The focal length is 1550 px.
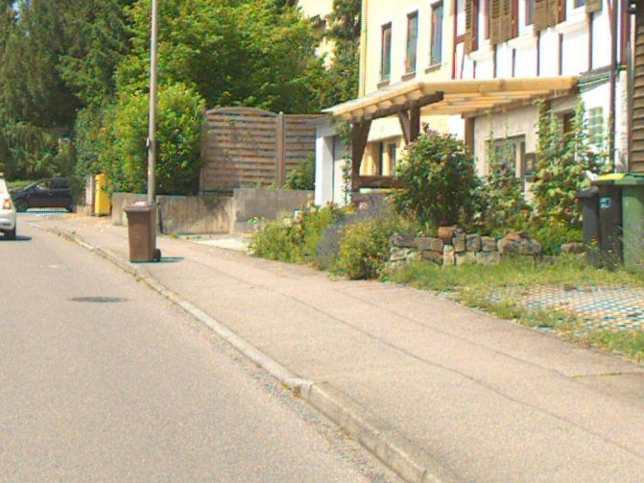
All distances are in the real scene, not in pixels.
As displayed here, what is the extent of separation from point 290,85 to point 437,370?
32.0m

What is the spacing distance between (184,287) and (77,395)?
961 centimetres

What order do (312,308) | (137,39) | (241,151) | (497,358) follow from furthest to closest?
(137,39) → (241,151) → (312,308) → (497,358)

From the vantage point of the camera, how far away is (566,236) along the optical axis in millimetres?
19699

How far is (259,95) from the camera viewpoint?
1677 inches

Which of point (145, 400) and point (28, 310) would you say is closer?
point (145, 400)

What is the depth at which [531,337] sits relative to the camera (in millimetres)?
12971

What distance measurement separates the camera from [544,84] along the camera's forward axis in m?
21.6

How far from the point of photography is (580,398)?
9844 millimetres

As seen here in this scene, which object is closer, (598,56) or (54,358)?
(54,358)

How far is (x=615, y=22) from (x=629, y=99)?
1077mm

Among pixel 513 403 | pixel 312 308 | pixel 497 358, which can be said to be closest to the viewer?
pixel 513 403

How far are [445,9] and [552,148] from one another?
26.0ft

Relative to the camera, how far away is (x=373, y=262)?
19802 millimetres

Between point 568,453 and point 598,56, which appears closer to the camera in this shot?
point 568,453

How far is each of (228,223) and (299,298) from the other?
1908 cm

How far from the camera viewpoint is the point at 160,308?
1788 centimetres

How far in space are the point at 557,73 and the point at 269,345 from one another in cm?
933

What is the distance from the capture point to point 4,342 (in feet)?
46.2

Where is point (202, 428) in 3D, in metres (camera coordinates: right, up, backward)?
(-0.73, -1.08, -9.41)

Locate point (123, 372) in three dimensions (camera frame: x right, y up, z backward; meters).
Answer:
(-1.54, -0.98, -12.05)

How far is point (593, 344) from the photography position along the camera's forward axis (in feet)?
40.8

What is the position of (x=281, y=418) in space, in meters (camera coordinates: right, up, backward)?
(-0.26, -1.07, -9.97)
